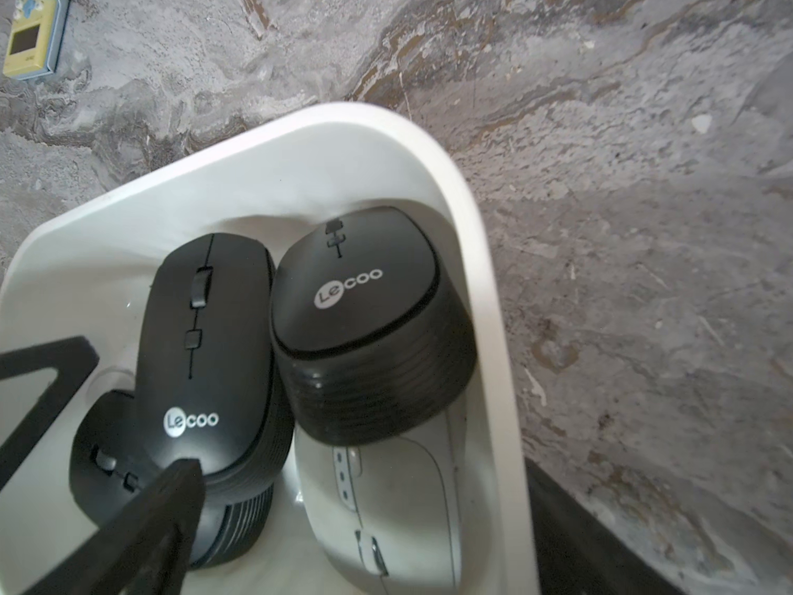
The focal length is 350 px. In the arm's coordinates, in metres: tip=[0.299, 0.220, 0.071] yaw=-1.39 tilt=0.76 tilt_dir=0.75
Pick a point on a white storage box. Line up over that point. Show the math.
White storage box: pixel (296, 189)
Going straight down, the gripper lands at: (422, 427)
Gap right in the image ≈ -0.034 m
Gap up in the image ≈ 0.088 m
Image right, in the arm's axes = (cos(yaw), sin(yaw)) = (cos(-1.39), sin(-1.39)) = (0.180, -0.984)
Image up, in the arm's axes = (-sin(yaw), cos(yaw)) = (0.984, 0.180)
Move = gap right · image right + gap up · image up = -0.034 · (0.180, -0.984) + 0.088 · (0.984, 0.180) = (0.080, 0.049) m
Target = tip + move = (0.299, 0.220) + (0.080, 0.049) = (0.379, 0.269) m
Length of the move = √(0.080² + 0.049²) = 0.094 m
Already lined up (within 0.02 m)? 0.094 ≥ 0.02, so no
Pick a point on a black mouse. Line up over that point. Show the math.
Black mouse: pixel (215, 414)
Going straight down, the gripper lands at: (422, 427)
Gap right in the image ≈ -0.053 m
Gap up in the image ≈ 0.011 m
Image right, in the arm's axes = (cos(yaw), sin(yaw)) = (cos(-1.39), sin(-1.39)) = (0.180, -0.984)
Image up, in the arm's axes = (-sin(yaw), cos(yaw)) = (0.984, 0.180)
Move = gap right · image right + gap up · image up = -0.053 · (0.180, -0.984) + 0.011 · (0.984, 0.180) = (0.001, 0.054) m
Target = tip + move = (0.299, 0.220) + (0.001, 0.054) = (0.300, 0.274) m
Length of the move = √(0.001² + 0.054²) = 0.054 m
Already lined up (within 0.02 m)? 0.054 ≥ 0.02, so no
